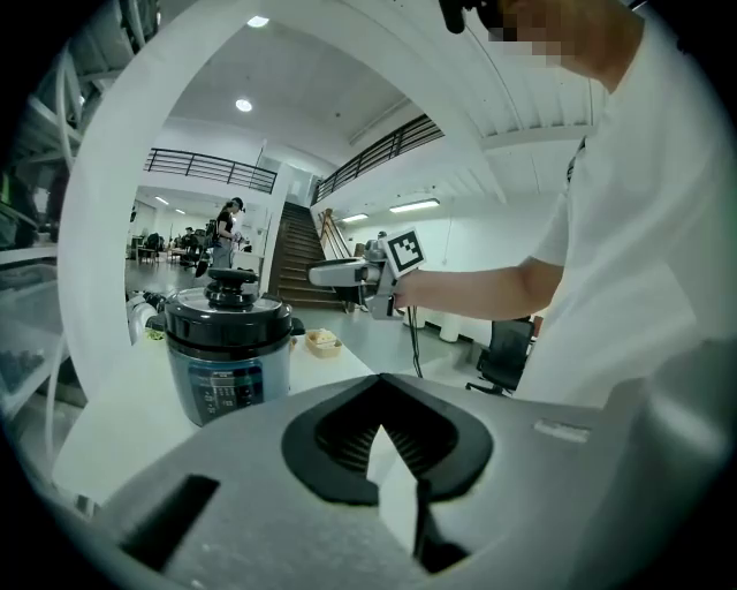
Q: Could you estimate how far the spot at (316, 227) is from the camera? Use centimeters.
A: 501.2 cm
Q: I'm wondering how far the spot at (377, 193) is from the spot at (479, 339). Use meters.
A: 3.469 m
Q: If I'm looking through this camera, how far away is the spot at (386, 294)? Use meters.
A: 0.291 m
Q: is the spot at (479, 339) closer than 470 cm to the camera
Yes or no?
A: yes
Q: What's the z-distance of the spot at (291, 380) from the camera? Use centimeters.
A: 44.9 cm
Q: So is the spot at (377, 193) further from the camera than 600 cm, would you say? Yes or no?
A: no
